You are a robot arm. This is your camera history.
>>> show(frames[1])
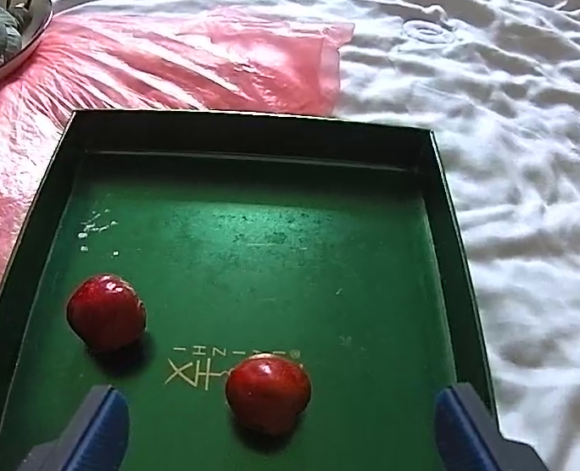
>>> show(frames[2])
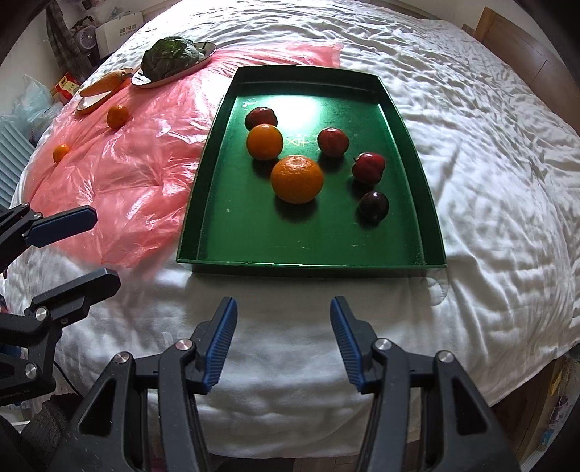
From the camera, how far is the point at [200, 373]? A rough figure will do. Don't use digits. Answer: Sixty-five millimetres
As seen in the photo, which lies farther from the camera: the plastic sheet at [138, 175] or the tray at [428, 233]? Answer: The plastic sheet
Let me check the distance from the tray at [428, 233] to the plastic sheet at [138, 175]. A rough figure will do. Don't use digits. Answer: Three hundred eighteen millimetres
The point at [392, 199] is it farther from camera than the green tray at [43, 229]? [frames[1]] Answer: Yes
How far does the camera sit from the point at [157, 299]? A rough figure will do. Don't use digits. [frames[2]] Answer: One hundred seventy-one millimetres
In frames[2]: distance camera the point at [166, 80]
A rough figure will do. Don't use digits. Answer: Two hundred eighty-two millimetres
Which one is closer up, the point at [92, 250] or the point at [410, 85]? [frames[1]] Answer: The point at [92, 250]
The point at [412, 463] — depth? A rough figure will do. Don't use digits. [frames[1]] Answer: Two hundred nine millimetres
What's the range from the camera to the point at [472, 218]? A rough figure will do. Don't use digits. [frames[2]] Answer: One hundred eighty-six millimetres
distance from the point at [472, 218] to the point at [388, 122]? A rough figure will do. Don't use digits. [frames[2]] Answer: One hundred sixty-five millimetres
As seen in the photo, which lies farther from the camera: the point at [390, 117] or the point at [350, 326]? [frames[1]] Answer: The point at [390, 117]
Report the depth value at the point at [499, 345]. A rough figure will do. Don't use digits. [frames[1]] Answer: Two hundred forty-seven millimetres
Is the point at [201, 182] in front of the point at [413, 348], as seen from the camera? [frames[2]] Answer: No
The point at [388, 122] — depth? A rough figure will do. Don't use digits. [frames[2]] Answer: Two hundred forty-four millimetres
